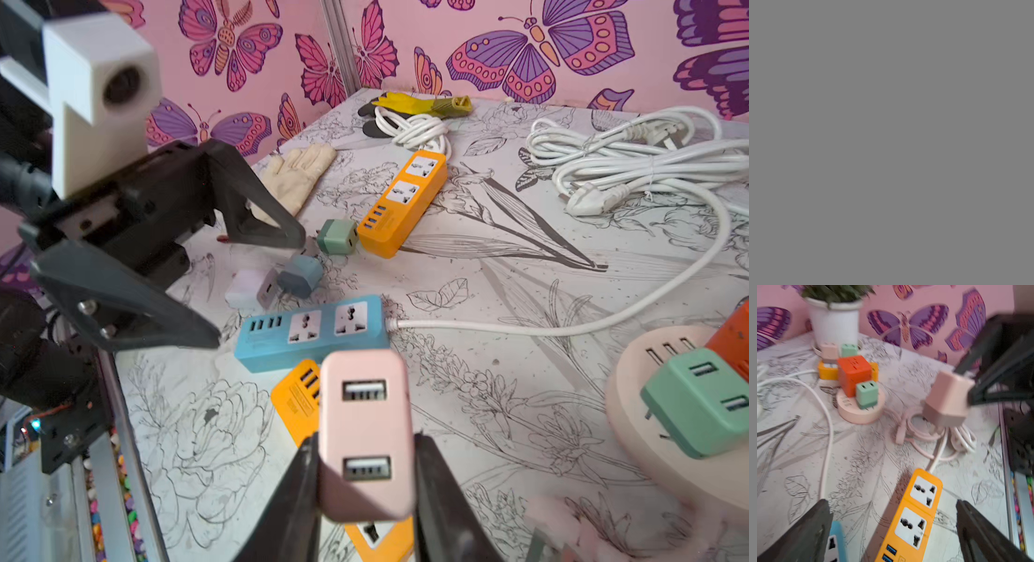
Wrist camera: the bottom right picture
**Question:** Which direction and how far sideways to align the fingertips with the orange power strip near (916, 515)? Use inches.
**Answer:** right by 1.1 in

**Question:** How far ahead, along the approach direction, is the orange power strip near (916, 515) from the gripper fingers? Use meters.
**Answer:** 0.067 m

